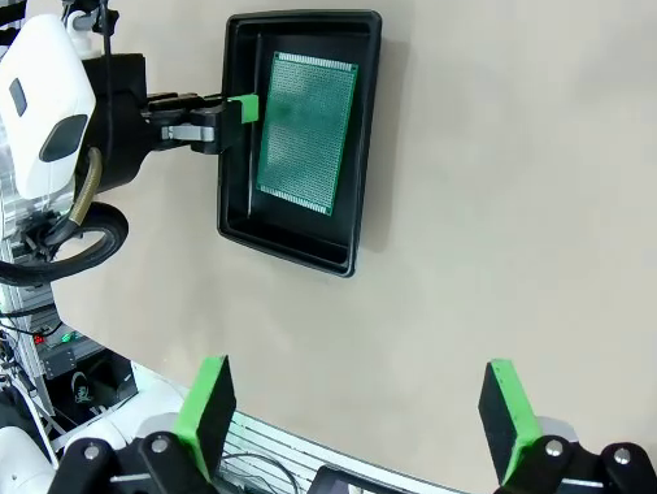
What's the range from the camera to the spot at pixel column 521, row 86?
Estimated at 26cm.
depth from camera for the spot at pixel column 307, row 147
It's about 37cm away.
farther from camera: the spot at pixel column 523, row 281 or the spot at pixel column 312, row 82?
The spot at pixel column 312, row 82 is the more distant one.
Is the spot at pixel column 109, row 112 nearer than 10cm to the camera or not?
No.
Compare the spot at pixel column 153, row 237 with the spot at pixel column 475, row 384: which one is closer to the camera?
Going with the spot at pixel column 475, row 384.
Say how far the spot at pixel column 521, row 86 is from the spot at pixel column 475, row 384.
Just about 22cm.
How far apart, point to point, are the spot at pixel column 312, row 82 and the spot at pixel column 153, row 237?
About 28cm.
